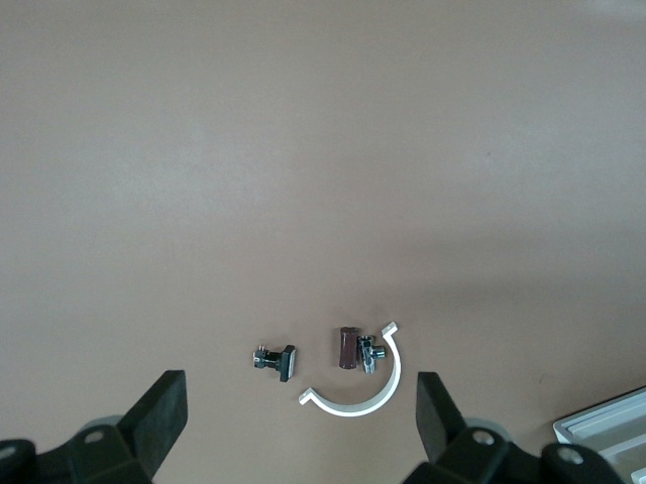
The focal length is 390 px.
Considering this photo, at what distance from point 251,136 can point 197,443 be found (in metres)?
0.514

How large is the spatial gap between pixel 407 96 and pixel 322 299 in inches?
13.54

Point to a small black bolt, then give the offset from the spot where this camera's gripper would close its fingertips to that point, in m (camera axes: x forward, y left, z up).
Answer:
[276, 360], offset (0.457, 0.069, -0.119)

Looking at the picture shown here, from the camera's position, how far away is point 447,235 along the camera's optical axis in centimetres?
62.1

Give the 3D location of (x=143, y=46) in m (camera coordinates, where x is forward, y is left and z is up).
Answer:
(0.585, 0.275, 0.301)

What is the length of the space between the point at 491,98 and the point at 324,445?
62.3 cm

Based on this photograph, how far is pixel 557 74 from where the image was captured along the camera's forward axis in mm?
597

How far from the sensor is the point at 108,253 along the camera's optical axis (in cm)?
61.9

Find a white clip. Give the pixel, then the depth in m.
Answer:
[348,410], 0.634 m

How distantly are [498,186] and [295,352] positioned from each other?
41.9 centimetres

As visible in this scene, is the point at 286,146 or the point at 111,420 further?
the point at 111,420

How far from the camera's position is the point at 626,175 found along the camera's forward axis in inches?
24.21

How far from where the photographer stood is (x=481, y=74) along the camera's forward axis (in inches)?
23.43

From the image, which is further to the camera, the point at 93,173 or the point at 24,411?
the point at 24,411

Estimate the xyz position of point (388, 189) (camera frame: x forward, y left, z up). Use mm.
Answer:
(613, -97, 90)

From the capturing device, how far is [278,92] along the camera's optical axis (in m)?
0.595

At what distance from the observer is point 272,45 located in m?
0.587

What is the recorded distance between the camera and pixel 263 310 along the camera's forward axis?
2.071ft

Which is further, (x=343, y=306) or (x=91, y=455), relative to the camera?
(x=343, y=306)
